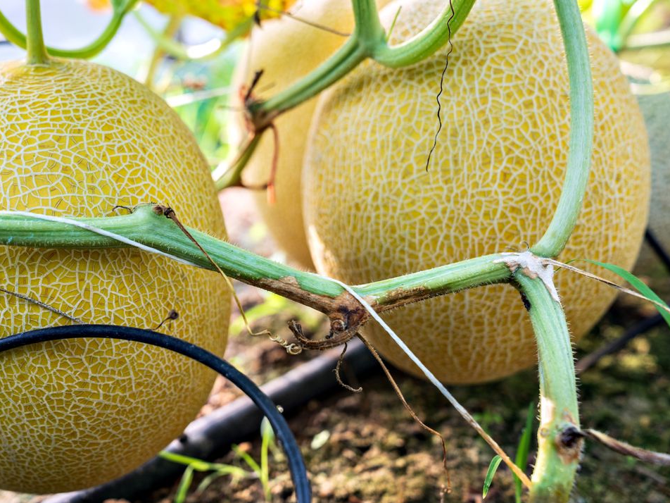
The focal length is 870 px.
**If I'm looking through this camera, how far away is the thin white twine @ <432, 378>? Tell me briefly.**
Maybe 274 millimeters.

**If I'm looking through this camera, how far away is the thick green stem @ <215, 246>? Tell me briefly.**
Maybe 296 millimeters.

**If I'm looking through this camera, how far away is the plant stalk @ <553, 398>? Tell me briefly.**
Maybe 262 millimeters.

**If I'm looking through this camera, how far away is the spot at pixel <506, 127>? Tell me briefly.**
Maybe 369 millimeters.

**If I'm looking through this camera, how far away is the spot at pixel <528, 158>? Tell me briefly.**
Maybe 368 millimeters.

